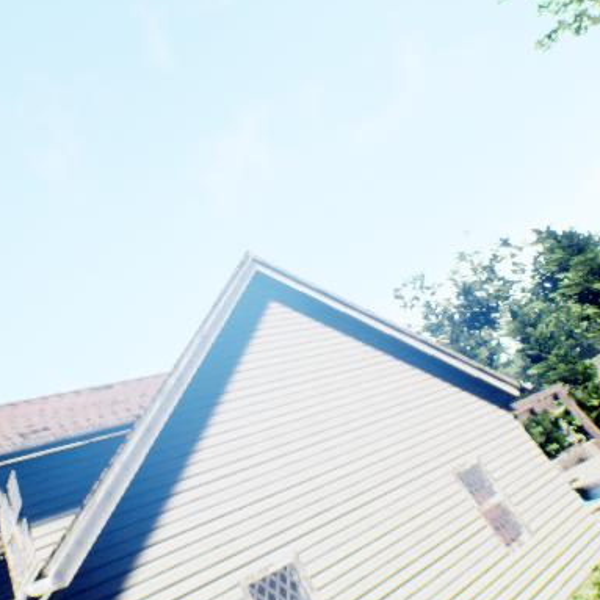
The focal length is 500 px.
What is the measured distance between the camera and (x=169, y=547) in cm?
621

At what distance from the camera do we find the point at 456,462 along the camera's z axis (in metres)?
10.2

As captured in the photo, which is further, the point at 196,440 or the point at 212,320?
the point at 212,320

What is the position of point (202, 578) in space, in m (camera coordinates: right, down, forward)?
(-1.25, 3.48, 6.19)

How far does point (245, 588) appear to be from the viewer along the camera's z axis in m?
6.41

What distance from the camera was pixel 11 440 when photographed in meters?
6.89

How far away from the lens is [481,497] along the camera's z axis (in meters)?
10.5

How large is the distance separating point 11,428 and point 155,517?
300 cm

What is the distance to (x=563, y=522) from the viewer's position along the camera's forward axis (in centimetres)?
1072

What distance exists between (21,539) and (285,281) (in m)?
6.64

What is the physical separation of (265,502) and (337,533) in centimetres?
122

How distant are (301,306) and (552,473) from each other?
6.35 m

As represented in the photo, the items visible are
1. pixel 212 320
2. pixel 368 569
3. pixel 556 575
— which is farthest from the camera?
pixel 556 575

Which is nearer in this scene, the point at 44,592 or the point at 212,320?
the point at 44,592

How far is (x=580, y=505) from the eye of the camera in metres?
11.4

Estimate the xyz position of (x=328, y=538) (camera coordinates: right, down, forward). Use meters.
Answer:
(0.34, 3.50, 7.58)

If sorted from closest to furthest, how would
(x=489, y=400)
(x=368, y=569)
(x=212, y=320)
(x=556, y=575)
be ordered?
(x=368, y=569)
(x=212, y=320)
(x=556, y=575)
(x=489, y=400)

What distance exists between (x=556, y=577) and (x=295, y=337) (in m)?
6.11

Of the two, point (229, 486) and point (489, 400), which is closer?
point (229, 486)

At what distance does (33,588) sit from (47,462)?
9.96ft

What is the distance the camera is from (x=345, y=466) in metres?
8.66

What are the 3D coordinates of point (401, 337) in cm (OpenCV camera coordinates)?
(210, 81, 1139)

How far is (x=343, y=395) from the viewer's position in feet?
32.1
